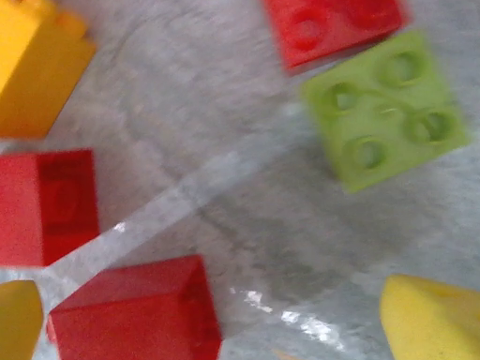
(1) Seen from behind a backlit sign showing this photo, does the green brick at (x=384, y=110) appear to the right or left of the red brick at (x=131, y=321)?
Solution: Left.
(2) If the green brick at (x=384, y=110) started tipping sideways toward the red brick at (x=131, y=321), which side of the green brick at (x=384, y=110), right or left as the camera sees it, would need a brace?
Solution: Left.
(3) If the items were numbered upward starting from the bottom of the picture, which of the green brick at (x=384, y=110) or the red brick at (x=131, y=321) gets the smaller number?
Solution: The red brick.
